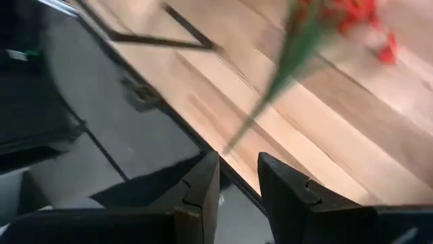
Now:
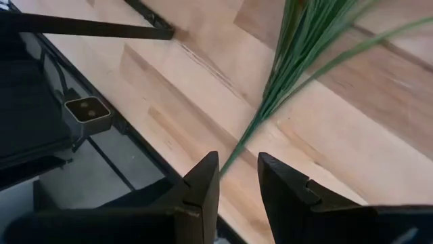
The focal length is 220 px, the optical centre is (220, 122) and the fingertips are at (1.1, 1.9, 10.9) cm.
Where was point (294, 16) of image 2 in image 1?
[287, 45]
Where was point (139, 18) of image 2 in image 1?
[189, 35]
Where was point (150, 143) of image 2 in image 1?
[186, 119]
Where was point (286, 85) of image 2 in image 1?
[282, 82]
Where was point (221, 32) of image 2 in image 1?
[244, 50]
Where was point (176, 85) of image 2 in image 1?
[212, 81]
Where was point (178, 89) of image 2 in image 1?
[213, 83]
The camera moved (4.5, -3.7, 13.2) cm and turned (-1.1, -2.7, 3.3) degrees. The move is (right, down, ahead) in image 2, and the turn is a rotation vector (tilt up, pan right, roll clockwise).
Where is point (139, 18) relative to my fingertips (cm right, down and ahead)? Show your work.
Same point in image 1: (189, 35)
Lens distortion: small
With the camera's turn undone = (189, 35) rotated by (1.1, 2.7, -3.3) degrees = (194, 32)
Shift in x = 194 − 139 = 55 px
Pixels from centre = 194 − 220 = -26 px
Depth = (focal length × move right − pixels from centre × move ahead) / shift = (220 × 4.5 − (-26) × 13.2) / 55 = (990 − (-343.2)) / 55 = 1333.2 / 55 = 24.2 cm
Right of the camera ≈ -9.1 cm
Down from the camera ≈ -11.6 cm
From the fingertips = (right, down, depth) − fingertips = (-9.1, -11.6, 24.2) − (1.1, 1.9, 10.9) = (-10.2, -13.5, 13.3) cm
Between the fingers? no
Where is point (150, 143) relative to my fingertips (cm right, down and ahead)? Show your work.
Same point in image 1: (186, 119)
Lens distortion: small
With the camera's turn undone = (186, 119) rotated by (1.1, 2.7, -3.3) degrees = (196, 116)
Shift in x = 196 − 150 = 46 px
Pixels from centre = 196 − 220 = -24 px
Depth = (focal length × move right − pixels from centre × move ahead) / shift = (220 × 4.5 − (-24) × 13.2) / 46 = (990 − (-316.8)) / 46 = 1306.8 / 46 = 28.4 cm
Right of the camera = (x − centre x) × depth / focal length = (150 − 220) × 28.4 / 220 = -9.0 cm
Down from the camera = (y − centre y) × depth / focal length = (143 − 122) × 28.4 / 220 = 2.7 cm
From the fingertips = (right, down, depth) − fingertips = (-9.0, 2.7, 28.4) − (1.1, 1.9, 10.9) = (-10.1, 0.8, 17.5) cm
Between the fingers? no
